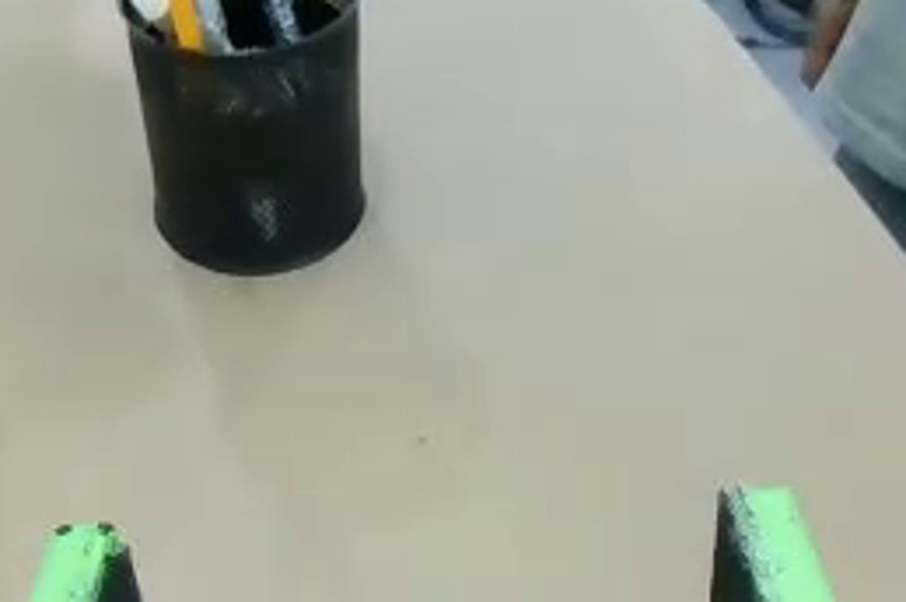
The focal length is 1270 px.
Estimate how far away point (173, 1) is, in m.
0.40
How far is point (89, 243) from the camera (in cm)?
46.2
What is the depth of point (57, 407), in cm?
40.7
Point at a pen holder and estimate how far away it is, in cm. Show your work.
Location: (253, 127)
Edge pixels: (143, 101), (356, 98)
Size in pixels = sqrt((356 - 143)**2 + (101 - 98)**2) = 213 px
True size ~ 7.1 cm
Depth = focal length * true size / size in pixels = 1270 * 7.1 / 213 = 42.3 cm
